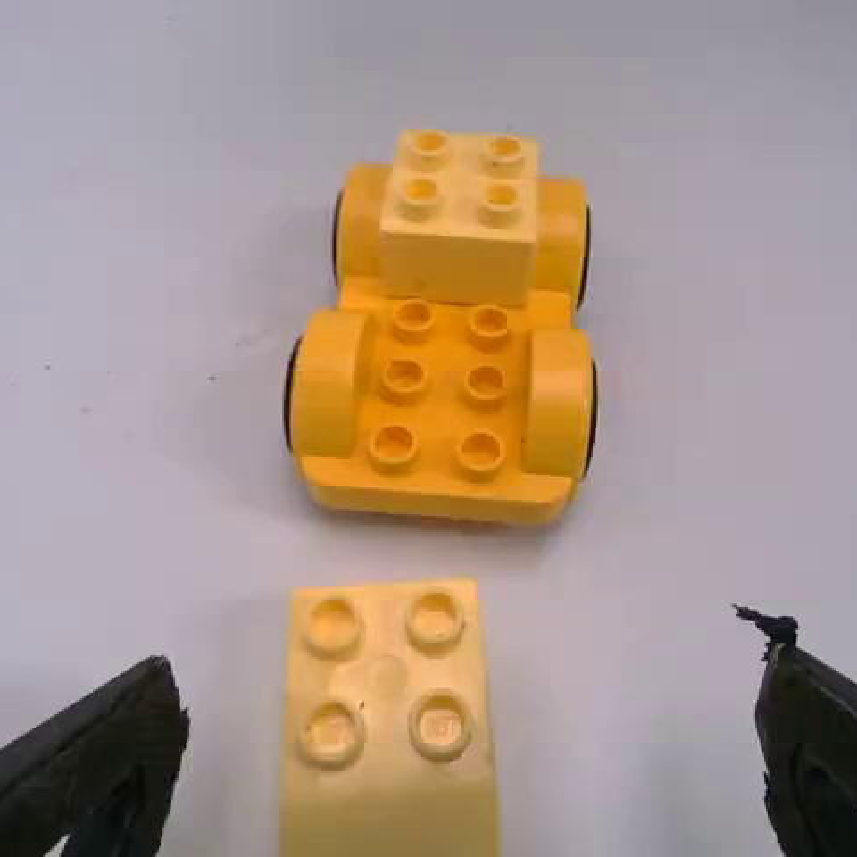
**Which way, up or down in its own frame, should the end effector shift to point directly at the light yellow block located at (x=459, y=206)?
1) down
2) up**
2)

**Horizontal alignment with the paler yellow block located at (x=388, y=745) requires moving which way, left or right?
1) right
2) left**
2)

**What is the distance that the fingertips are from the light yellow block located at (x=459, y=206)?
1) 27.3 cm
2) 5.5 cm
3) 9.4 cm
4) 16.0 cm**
3)

